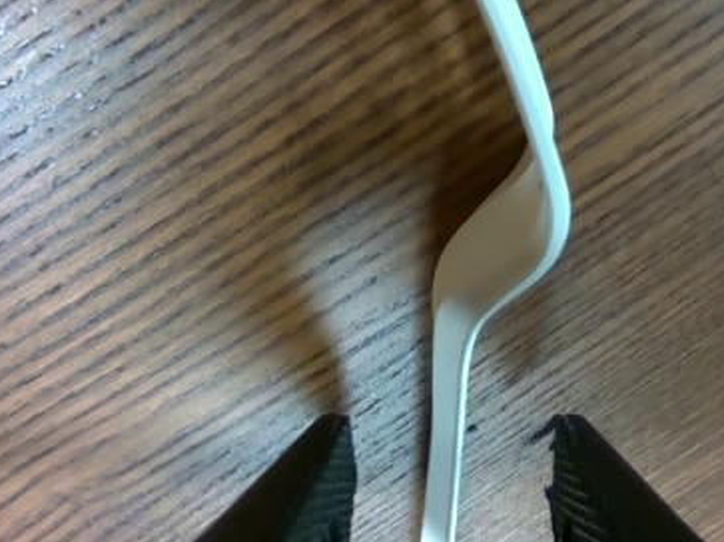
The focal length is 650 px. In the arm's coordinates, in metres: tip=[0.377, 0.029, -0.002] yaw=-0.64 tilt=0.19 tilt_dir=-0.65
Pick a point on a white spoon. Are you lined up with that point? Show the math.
White spoon: pixel (503, 248)
Going straight down, the gripper lands at: (438, 394)
Error right in the image ≈ 0.009 m
Error up in the image ≈ 0.026 m
Image right, in the arm's axes = (cos(yaw), sin(yaw)) = (cos(-0.64), sin(-0.64)) = (0.802, -0.597)
Image up, in the arm's axes = (-sin(yaw), cos(yaw)) = (0.597, 0.802)
Move = error right × image right + error up × image up = 0.009 × (0.802, -0.597) + 0.026 × (0.597, 0.802) = (0.023, 0.015) m
New position = tip + move = (0.377, 0.029) + (0.023, 0.015) = (0.400, 0.044) m
Length of the move = √(0.023² + 0.015²) = 0.027 m
Lined up (within 0.02 m)? 0.027 ≥ 0.02, so no
